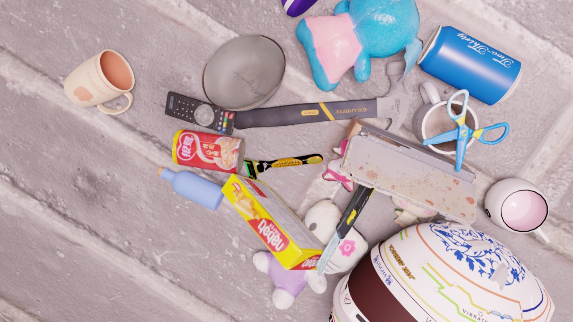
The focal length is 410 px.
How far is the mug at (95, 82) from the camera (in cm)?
76.2
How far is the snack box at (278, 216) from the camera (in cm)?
69.6
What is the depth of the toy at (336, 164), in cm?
72.3
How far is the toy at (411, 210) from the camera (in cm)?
72.7
